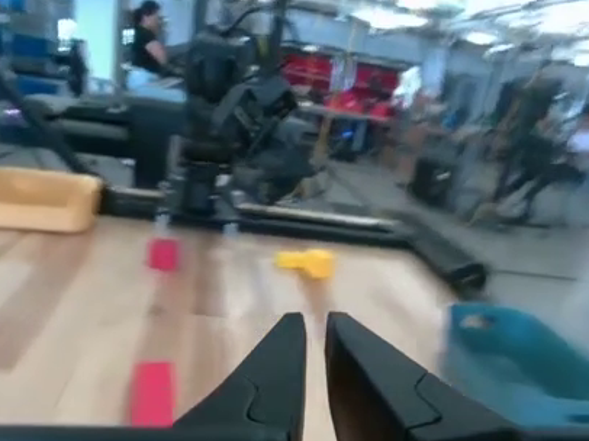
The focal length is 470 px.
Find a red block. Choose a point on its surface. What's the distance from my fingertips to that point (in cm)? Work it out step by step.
Where the fingertips would meet: at (316, 334), depth: about 10.9 cm
Red block: at (151, 390), depth: about 34.5 cm
Ahead = object depth - fingertip depth = 34.5 - 10.9 = 23.6 cm
Right of the fingertips: about -9.9 cm
Down from the fingertips: about 8.2 cm
Total distance = sqrt(ahead^2 + right^2 + down^2) = sqrt(23.6^2 + (-9.9)^2 + 8.2^2) = 26.9 cm
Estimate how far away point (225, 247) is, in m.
0.696
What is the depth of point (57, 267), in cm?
54.1
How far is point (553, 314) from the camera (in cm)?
322.2
